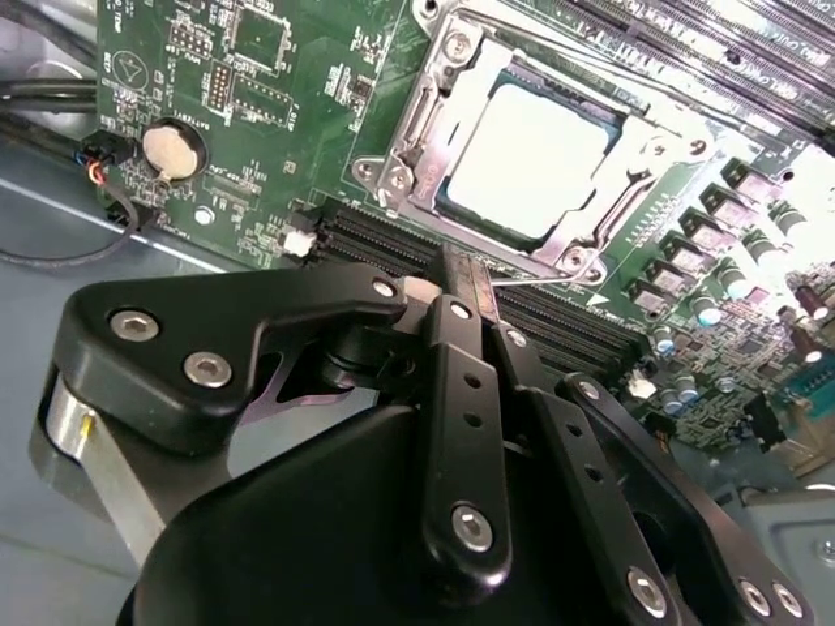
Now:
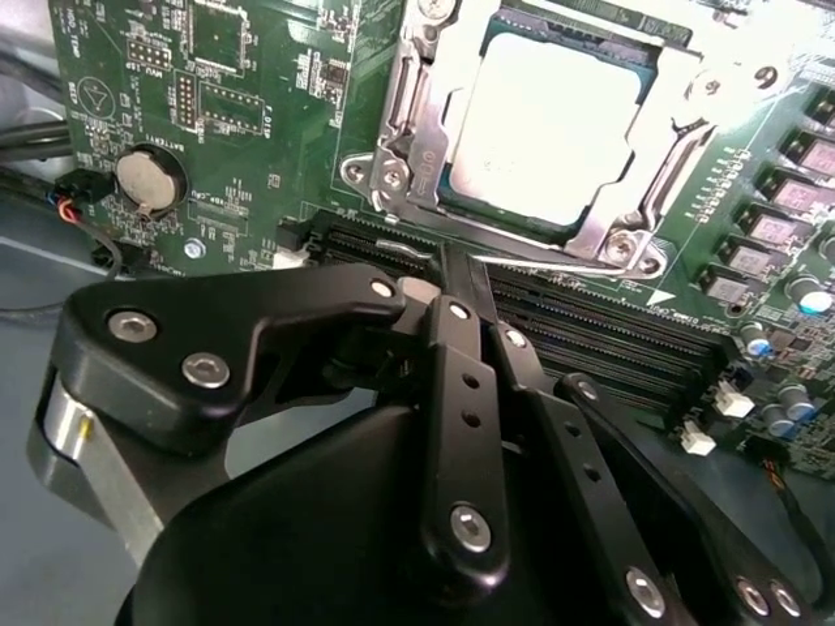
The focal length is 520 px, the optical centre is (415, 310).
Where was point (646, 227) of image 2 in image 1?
[596, 246]
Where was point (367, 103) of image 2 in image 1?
[384, 116]
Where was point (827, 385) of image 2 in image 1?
[710, 378]
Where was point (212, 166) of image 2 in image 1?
[233, 146]
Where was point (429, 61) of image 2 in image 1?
[446, 94]
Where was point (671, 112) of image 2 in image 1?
[627, 164]
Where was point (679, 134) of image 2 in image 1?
[631, 181]
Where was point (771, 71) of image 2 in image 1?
[702, 143]
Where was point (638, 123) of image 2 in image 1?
[602, 168]
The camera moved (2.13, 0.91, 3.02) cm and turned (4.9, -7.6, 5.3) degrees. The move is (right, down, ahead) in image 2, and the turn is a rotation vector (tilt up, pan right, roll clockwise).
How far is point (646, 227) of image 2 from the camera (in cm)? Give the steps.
In image 1: (596, 246)
Lens distortion: small
Without the rotation = (596, 246) rotated by (-4.9, 7.6, -5.3) degrees = (670, 268)
Disparity in y = 268 - 227 = 41 px
Pixels from centre = 268 - 310 = -42 px
Depth = (focal length * move down - pixels from centre * move ahead) / disparity = (520 * 0.91 - (-42) * 3.02) / 41 = (473.2 - (-126.84)) / 41 = 600.04 / 41 = 14.6 cm
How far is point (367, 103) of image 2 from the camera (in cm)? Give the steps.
In image 1: (384, 116)
Lens distortion: small
Without the rotation = (384, 116) rotated by (-4.9, 7.6, -5.3) degrees = (438, 166)
Disparity in x = 438 - 367 = 71 px
Pixels from centre = 438 - 415 = 23 px
Depth = (focal length * move right - pixels from centre * move ahead) / disparity = (520 * 2.13 - 23 * 3.02) / 71 = (1107.6 - 69.46) / 71 = 1038.14 / 71 = 14.6 cm
